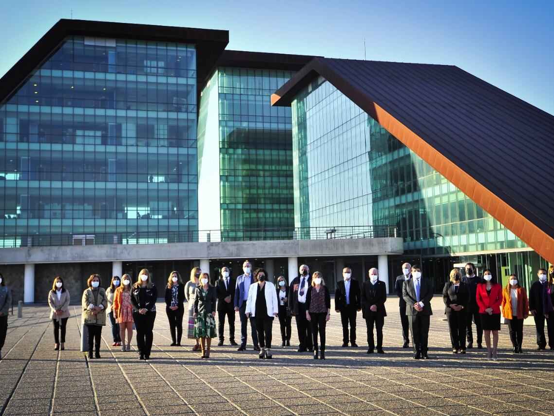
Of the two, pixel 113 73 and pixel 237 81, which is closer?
pixel 113 73

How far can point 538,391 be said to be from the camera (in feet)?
28.6

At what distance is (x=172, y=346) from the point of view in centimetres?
1601

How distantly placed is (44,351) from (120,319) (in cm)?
182

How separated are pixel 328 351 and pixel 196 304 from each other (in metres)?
2.99

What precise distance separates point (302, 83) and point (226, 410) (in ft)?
190

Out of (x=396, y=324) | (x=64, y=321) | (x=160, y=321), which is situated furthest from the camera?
(x=160, y=321)

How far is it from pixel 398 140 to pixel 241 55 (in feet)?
116

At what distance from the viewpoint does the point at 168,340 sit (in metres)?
17.4

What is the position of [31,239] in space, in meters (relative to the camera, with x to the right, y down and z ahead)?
(-21.92, 2.79, 59.11)

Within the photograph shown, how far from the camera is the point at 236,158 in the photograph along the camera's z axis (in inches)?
3133

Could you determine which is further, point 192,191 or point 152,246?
point 192,191

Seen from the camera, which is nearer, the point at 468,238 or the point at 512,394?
the point at 512,394

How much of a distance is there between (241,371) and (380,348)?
345 centimetres

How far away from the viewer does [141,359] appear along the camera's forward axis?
43.1 feet

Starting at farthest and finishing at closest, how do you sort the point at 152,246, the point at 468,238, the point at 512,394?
1. the point at 152,246
2. the point at 468,238
3. the point at 512,394

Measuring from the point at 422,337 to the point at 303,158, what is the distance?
5474cm

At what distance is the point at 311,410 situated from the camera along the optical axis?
25.7ft

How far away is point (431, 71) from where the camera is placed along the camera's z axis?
180 feet

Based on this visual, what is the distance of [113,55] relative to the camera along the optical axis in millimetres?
65704

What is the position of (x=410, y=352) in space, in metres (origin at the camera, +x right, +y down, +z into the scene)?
(2.71, 2.95, 13.45)

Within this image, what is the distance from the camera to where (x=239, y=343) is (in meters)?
16.6

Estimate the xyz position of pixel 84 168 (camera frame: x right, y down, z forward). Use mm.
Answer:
(-18386, -3715, 62964)
